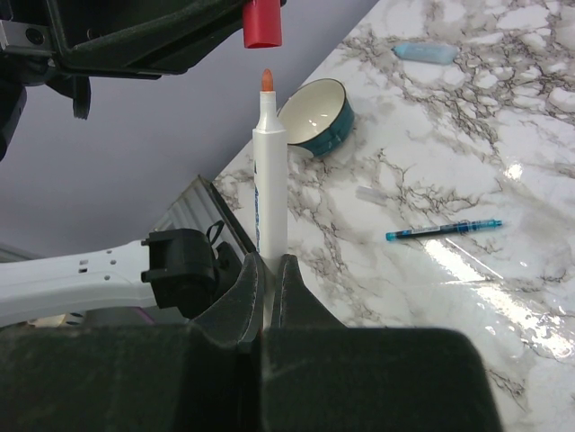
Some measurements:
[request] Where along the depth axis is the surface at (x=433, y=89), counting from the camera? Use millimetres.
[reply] approx. 465 millimetres
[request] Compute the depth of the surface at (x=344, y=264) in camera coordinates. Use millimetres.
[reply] approx. 424 millimetres
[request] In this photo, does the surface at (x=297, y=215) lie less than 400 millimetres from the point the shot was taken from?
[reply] no
